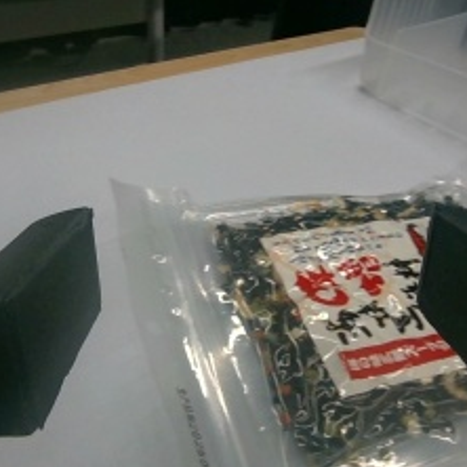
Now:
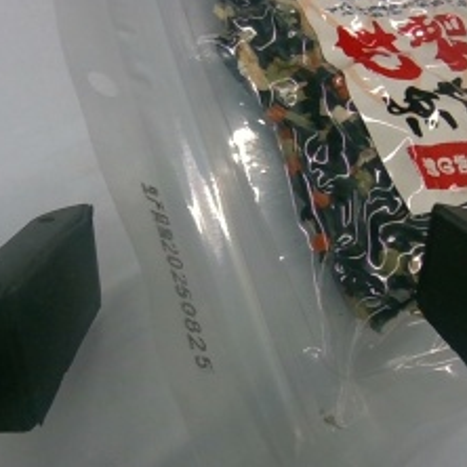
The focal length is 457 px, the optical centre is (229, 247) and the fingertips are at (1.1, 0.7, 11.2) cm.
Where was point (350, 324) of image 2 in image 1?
out of view
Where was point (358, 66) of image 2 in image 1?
[308, 299]
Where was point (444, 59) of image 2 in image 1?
[366, 288]
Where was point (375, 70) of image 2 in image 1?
[319, 301]
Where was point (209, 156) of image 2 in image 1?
[215, 364]
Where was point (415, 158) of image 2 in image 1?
[343, 359]
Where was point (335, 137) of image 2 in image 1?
[293, 349]
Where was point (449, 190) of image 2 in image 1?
[367, 379]
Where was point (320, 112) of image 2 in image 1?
[284, 332]
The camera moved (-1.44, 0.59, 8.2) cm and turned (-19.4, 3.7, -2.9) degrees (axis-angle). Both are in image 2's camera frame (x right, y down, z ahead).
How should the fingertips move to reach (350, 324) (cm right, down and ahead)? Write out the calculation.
Same point in image 1: out of view, so can't triangulate
Depth by eye: about 11.5 cm
Right of the camera = (x - centre x) * depth / focal length = (350 - 229) * 11.5 / 457 = 3.0 cm
Down from the camera = (y - centre y) * depth / focal length = (324 - 247) * 11.5 / 457 = 1.9 cm
Offset = (right, down, depth) - fingertips = (3.0, 1.9, 11.5) - (1.1, 0.7, 11.2) = (1.9, 1.2, 0.3) cm
Between the fingers? maybe
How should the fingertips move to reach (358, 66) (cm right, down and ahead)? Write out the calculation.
Same point in image 1: (308, 299)
Lens distortion: small
Without the rotation = (308, 299) rotated by (19.4, -3.7, 2.9) degrees = (280, 146)
Disparity in y = 146 - 66 = 80 px
Pixels from centre = 146 - 247 = -101 px
Depth = (focal length * move down - pixels from centre * move ahead) / disparity = (457 * 0.59 - (-101) * 8.2) / 80 = (269.63 - (-828.2)) / 80 = 1097.83 / 80 = 13.7 cm
Right of the camera = (x - centre x) * depth / focal length = (358 - 229) * 13.7 / 457 = 3.9 cm
Down from the camera = (y - centre y) * depth / focal length = (66 - 247) * 13.7 / 457 = -5.4 cm
Offset = (right, down, depth) - fingertips = (3.9, -5.4, 13.7) - (1.1, 0.7, 11.2) = (2.8, -6.1, 2.5) cm
Between the fingers? no
